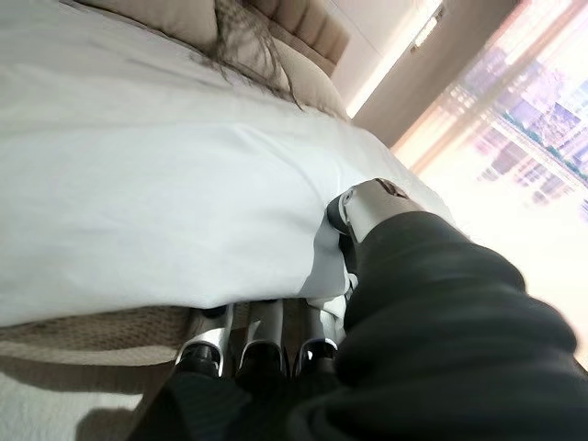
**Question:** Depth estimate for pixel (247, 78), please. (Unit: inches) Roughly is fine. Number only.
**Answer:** 43

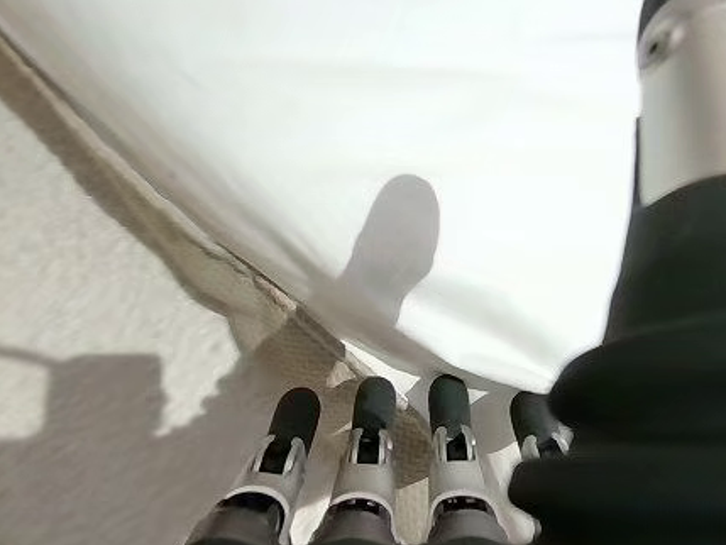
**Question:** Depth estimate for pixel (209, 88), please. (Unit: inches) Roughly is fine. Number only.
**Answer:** 7

